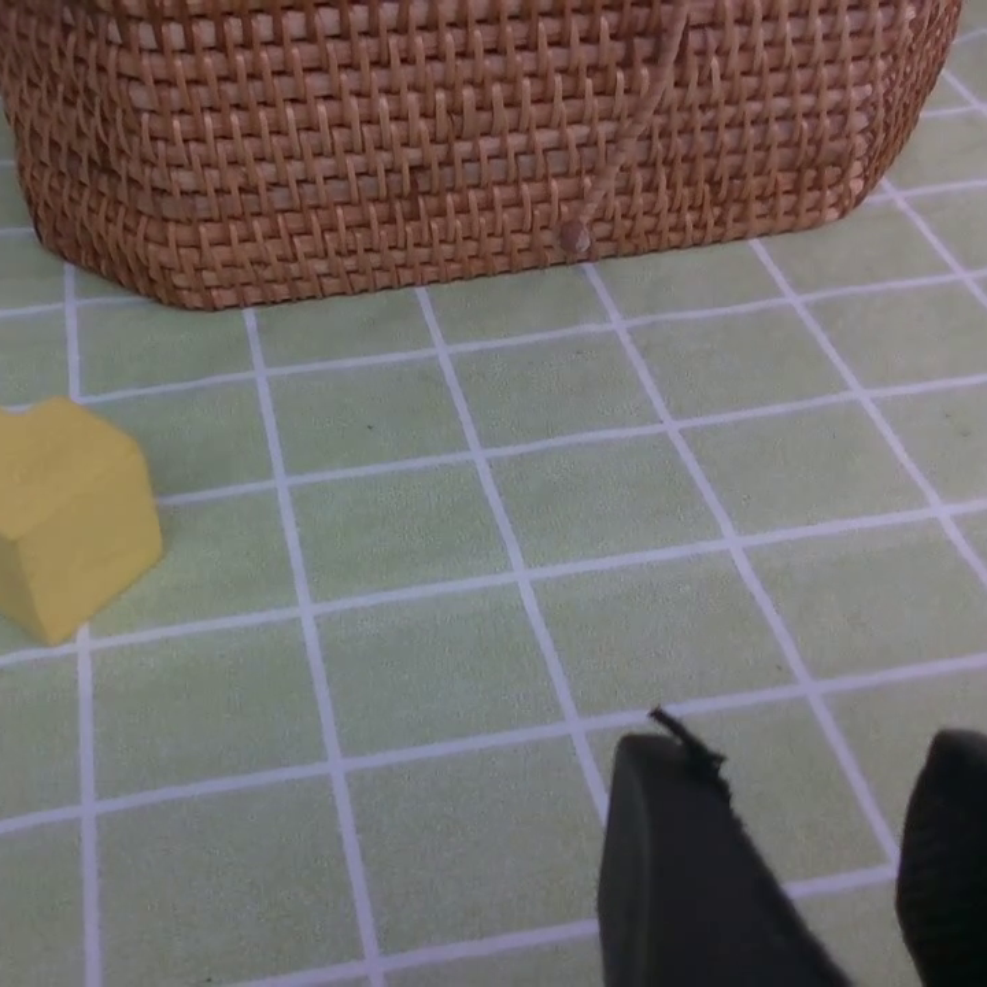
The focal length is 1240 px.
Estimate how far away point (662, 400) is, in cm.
30.6
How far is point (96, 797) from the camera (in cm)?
23.8
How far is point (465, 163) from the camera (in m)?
0.316
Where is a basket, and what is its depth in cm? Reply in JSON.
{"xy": [278, 148], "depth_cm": 30.7}
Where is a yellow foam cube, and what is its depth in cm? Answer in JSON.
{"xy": [34, 491], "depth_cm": 24.6}
